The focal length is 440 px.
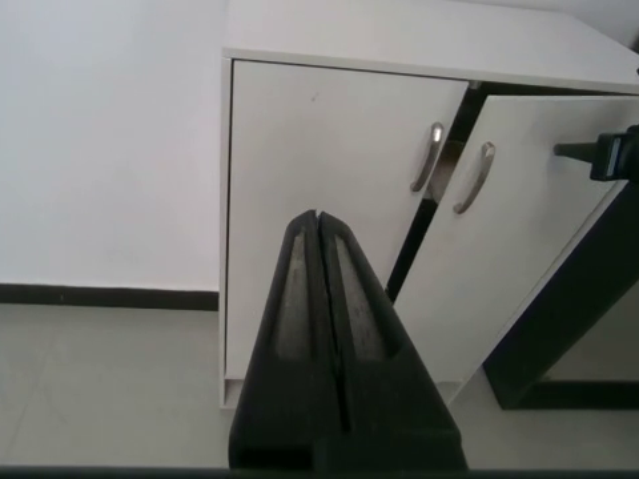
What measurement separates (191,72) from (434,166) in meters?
0.411

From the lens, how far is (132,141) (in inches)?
29.17

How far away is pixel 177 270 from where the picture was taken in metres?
0.968

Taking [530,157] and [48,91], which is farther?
[48,91]

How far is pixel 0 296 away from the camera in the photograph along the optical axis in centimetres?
95.3

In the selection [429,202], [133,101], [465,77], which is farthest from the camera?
[133,101]

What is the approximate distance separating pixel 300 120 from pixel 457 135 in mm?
179

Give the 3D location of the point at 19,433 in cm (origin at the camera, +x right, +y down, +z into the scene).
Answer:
(-58.7, 37.9, 79.6)

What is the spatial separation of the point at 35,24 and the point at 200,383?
726 mm

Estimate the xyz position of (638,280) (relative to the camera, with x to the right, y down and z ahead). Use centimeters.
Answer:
(49.1, 6.3, 71.5)

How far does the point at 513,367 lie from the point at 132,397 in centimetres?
81.9

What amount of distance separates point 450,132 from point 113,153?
22.64 inches

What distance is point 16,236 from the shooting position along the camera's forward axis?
852 millimetres

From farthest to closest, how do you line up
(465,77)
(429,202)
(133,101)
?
(133,101), (429,202), (465,77)

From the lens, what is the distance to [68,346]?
0.929 meters

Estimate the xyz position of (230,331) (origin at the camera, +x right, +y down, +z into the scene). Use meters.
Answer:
(-0.141, 0.145, 0.678)

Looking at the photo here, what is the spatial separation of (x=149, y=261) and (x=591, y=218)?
31.98 inches

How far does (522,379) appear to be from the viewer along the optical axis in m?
0.951

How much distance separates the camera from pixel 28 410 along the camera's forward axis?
2.713 feet

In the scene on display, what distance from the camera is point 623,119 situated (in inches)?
20.17

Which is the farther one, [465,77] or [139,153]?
[139,153]

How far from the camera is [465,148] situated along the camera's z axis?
0.505 meters
